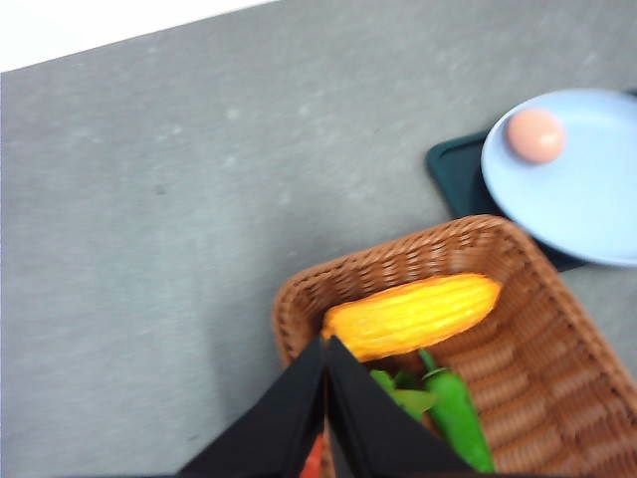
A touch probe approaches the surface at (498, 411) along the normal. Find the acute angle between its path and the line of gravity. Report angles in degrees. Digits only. 4
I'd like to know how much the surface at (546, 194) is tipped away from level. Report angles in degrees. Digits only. 1
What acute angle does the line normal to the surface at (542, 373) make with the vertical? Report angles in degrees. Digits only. 62
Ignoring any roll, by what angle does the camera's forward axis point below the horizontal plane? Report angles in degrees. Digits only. 56
